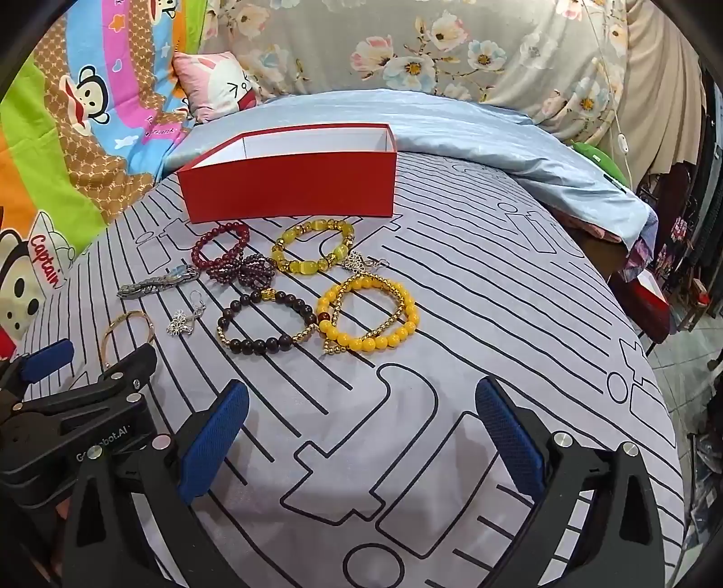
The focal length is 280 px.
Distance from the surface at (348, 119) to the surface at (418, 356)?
58.3 centimeters
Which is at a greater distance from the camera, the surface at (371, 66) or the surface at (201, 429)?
the surface at (371, 66)
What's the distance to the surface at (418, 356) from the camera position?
15.7 centimeters
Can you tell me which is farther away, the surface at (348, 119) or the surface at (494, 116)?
the surface at (494, 116)
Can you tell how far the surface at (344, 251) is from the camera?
21.9 centimeters
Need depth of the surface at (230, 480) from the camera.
10.2 centimeters
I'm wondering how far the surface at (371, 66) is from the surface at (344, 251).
114.7 centimeters
